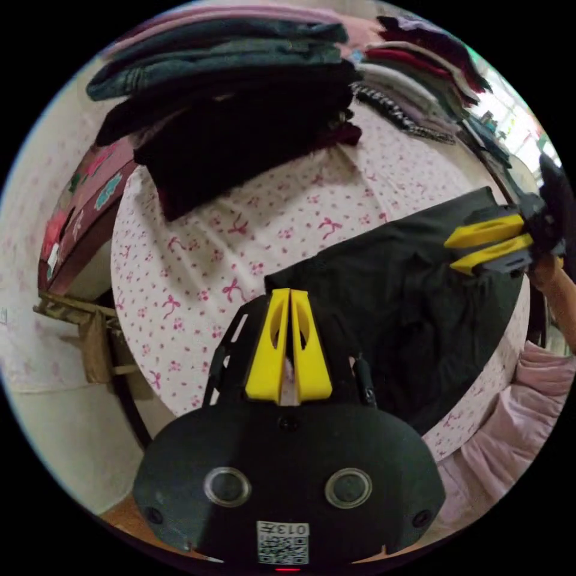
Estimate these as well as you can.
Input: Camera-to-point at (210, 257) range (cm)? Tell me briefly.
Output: Depth: 22.0 centimeters.
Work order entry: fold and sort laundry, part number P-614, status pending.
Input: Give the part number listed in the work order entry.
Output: The part number is P-614.
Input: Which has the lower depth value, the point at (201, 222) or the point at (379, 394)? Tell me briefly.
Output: Should be the point at (379, 394).
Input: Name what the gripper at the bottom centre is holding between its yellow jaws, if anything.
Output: Nothing visible
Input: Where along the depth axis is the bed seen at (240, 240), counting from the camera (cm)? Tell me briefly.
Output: The bed seen at (240, 240) sits about 22.4 centimeters away.
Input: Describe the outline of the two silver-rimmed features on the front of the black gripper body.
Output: They are both round.
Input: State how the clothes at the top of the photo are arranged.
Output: They are folded and stacked in piles.
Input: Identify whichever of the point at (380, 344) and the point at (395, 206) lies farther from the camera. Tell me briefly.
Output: I'd go with the point at (395, 206).
